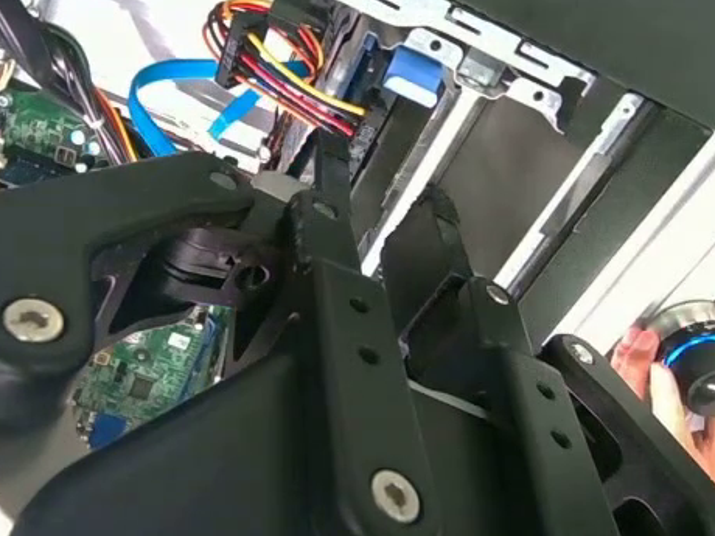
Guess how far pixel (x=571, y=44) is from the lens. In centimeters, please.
around 16.4 cm
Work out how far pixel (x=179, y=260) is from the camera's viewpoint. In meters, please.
around 0.103 m
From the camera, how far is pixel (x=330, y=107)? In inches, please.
around 7.3 in
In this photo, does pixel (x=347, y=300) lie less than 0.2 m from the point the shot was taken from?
yes
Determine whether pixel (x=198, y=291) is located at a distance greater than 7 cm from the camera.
yes
